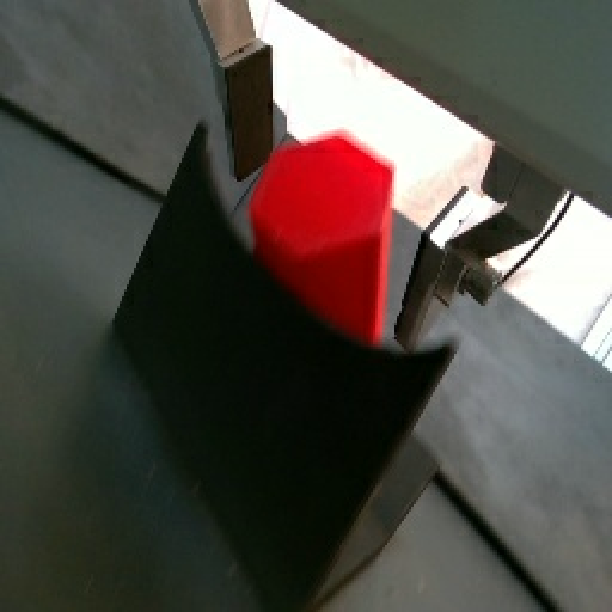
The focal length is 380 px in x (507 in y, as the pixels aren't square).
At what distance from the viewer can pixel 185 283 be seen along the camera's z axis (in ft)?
0.465

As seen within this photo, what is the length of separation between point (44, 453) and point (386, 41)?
11.1cm

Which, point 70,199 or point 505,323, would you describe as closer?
point 70,199

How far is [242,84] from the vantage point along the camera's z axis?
13.3 centimetres

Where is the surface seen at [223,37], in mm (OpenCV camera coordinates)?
(-26, -69, 126)

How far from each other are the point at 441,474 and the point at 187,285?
0.239 metres

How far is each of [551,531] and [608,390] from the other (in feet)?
0.454

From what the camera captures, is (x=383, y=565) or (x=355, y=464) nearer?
(x=355, y=464)

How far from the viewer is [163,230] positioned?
0.154 metres

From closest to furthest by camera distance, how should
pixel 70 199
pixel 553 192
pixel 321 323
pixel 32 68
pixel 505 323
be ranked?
pixel 553 192 < pixel 321 323 < pixel 70 199 < pixel 32 68 < pixel 505 323

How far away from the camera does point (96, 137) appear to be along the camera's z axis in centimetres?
32.7

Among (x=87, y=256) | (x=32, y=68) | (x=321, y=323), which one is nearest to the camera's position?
(x=321, y=323)

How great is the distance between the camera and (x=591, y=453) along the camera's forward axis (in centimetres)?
30.3

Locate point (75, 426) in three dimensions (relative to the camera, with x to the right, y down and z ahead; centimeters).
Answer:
(-6.5, 2.6, 10.8)

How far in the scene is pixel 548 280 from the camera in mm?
475

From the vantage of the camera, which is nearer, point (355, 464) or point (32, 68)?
point (355, 464)

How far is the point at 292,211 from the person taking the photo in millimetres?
121

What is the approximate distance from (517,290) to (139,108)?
48.2 centimetres

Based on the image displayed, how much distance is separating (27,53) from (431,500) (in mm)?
392

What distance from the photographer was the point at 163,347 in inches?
5.66

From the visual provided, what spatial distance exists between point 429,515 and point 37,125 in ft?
1.178

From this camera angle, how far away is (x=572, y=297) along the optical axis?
460 mm

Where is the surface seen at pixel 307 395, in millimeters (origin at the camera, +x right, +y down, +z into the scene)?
(2, 19, 108)
